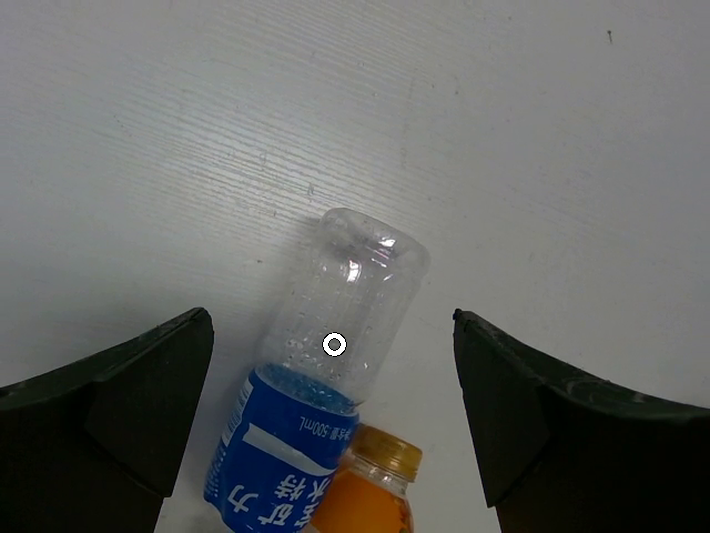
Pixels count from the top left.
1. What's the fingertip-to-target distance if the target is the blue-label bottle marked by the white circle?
123 millimeters.
